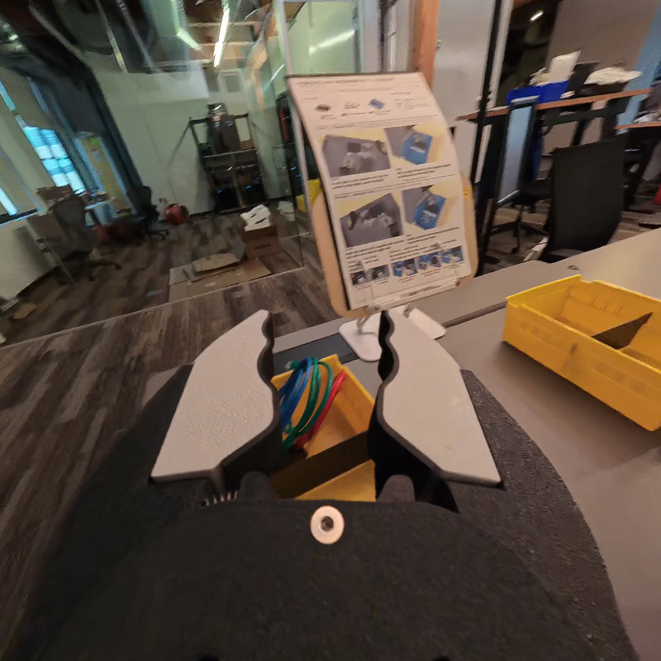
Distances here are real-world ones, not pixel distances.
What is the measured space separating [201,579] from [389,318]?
0.10 metres

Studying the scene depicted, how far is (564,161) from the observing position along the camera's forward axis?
3.930 ft

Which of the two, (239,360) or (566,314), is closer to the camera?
(239,360)

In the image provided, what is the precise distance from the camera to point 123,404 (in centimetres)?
163.5

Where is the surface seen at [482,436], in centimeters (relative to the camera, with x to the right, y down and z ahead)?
(3.9, 2.7, 7.0)

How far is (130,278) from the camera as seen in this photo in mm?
3478

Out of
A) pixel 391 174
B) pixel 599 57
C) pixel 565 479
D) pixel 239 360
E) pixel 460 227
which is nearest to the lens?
pixel 239 360

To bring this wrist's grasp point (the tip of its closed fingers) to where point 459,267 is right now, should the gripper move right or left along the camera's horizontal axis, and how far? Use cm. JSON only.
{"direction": "right", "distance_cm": 27.0}

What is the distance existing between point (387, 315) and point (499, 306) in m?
0.75

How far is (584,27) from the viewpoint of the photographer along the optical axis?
15.481 ft

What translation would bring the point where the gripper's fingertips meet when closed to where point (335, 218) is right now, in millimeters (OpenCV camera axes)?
(10, -187, 340)

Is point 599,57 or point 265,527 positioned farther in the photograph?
point 599,57

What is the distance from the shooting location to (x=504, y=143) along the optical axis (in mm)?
890

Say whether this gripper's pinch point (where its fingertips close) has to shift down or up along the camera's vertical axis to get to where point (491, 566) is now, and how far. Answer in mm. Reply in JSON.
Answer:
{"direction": "down", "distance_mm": 47}

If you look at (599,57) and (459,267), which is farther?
(599,57)

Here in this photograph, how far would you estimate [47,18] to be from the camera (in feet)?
12.55

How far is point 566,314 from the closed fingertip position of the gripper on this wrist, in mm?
752

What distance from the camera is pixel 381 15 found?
3.62 meters

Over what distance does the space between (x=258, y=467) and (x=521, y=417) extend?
1.722 ft

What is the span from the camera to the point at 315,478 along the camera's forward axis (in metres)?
0.39

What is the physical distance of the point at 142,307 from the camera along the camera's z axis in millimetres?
2734

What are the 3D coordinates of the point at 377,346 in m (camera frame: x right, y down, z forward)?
(0.109, 0.036, 0.645)

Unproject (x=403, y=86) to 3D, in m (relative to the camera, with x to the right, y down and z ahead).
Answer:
(0.143, -0.479, 0.544)

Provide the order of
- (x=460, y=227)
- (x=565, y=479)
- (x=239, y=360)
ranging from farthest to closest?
(x=460, y=227) → (x=565, y=479) → (x=239, y=360)

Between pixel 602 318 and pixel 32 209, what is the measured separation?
6.35 metres

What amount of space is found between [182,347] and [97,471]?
2246mm

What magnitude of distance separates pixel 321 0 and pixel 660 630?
15.876 ft
